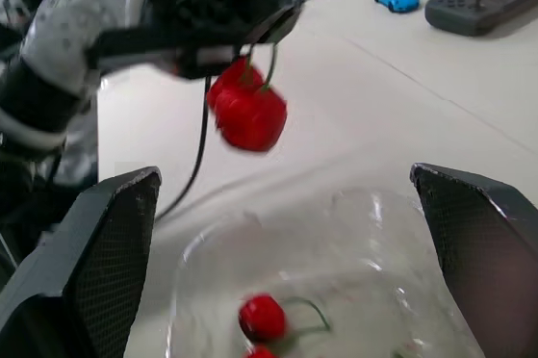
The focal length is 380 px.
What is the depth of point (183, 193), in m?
0.39
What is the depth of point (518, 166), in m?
0.30
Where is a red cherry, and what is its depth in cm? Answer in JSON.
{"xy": [263, 319], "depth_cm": 24.5}
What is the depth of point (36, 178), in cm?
30.3
